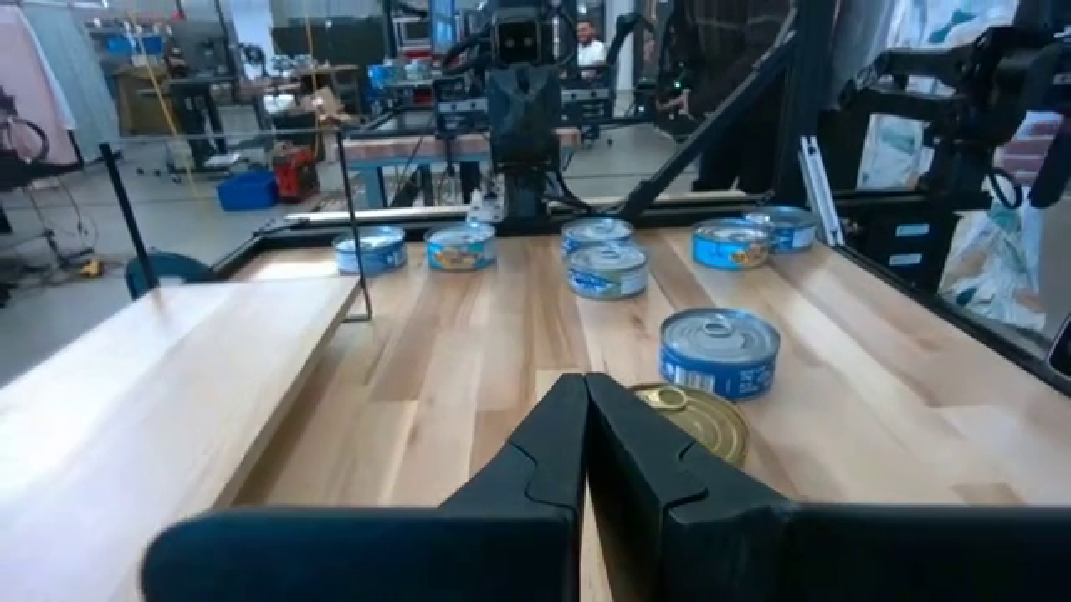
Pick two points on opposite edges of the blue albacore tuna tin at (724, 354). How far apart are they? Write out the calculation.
True size ≈ 7.7 cm
Endpoints: (662, 352), (776, 357)
Size in pixels = sqrt((776 - 662)^2 + (357 - 352)^2) = 114 px
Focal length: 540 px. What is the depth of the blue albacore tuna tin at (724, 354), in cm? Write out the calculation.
Distance = focal length * true size / size in pixels = 540 * 7.7 / 114 = 36.5 cm
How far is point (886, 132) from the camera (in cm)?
314.6
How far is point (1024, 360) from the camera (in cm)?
39.7
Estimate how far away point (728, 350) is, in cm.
38.3
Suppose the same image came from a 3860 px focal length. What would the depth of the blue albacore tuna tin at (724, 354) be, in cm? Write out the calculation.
Distance = focal length * true size / size in pixels = 3860 * 7.7 / 114 = 260.7 cm
